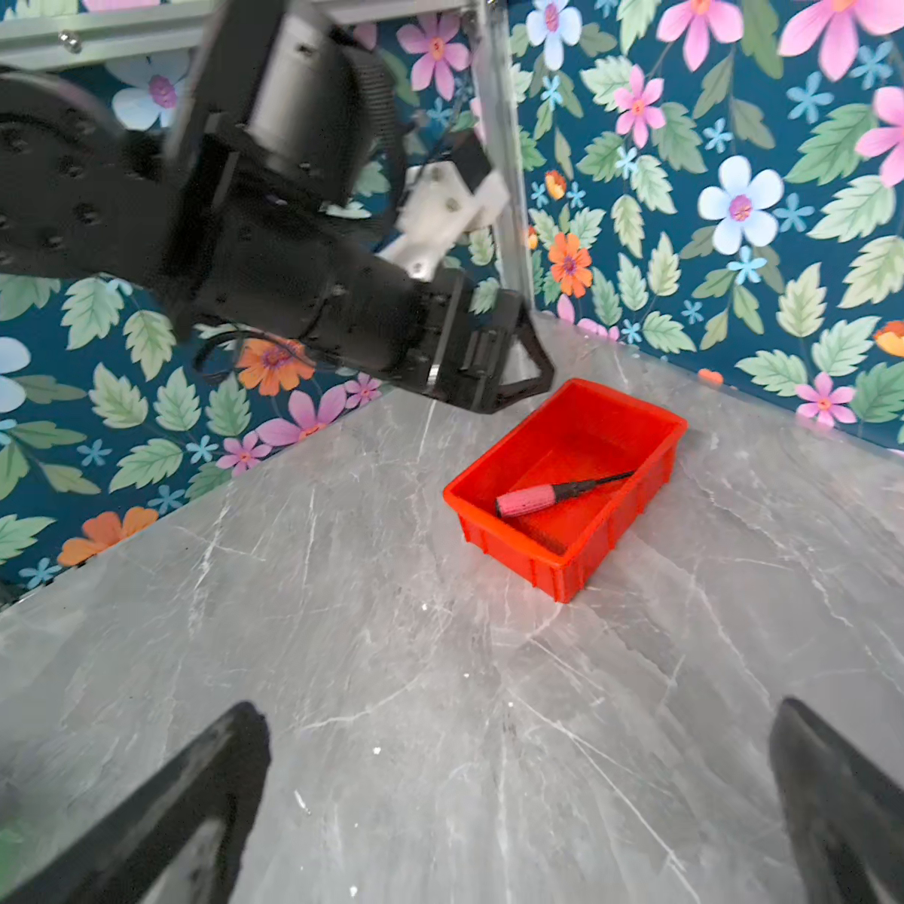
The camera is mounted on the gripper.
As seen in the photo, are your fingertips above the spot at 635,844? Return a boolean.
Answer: True
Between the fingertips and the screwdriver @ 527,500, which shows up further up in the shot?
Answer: The screwdriver @ 527,500
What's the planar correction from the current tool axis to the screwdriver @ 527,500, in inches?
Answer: right: 1.2, down: 6.9
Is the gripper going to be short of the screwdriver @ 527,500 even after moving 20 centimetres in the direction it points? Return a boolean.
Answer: True
